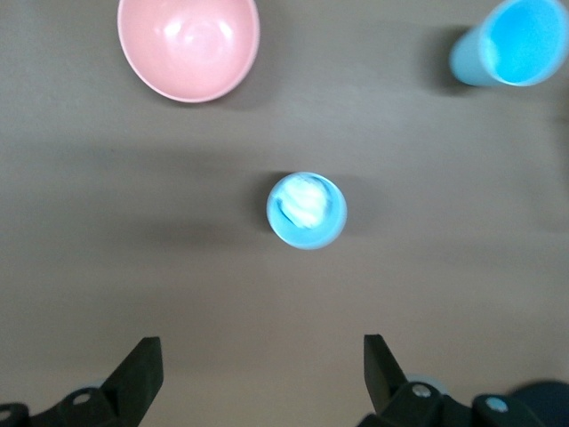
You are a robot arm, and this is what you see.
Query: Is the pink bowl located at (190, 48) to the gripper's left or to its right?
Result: left
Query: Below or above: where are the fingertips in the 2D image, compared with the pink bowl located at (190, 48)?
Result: below
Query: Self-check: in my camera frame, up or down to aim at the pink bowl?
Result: up
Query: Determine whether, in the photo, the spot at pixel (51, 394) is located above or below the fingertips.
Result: below
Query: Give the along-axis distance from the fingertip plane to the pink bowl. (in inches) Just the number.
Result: 9
